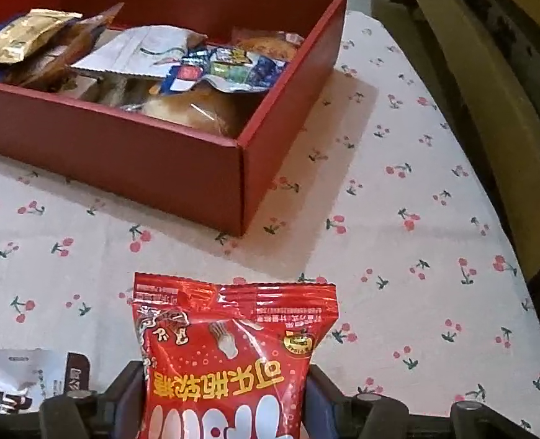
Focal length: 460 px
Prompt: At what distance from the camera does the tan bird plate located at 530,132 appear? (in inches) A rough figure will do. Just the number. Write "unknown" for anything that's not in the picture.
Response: unknown

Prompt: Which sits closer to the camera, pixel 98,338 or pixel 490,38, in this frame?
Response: pixel 98,338

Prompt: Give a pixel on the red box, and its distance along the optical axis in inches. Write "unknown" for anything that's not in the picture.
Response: 118,146, 9 inches

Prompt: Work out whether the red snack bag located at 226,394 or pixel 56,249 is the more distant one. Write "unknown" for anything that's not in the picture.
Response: pixel 56,249

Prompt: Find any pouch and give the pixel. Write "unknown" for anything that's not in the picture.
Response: 12,382

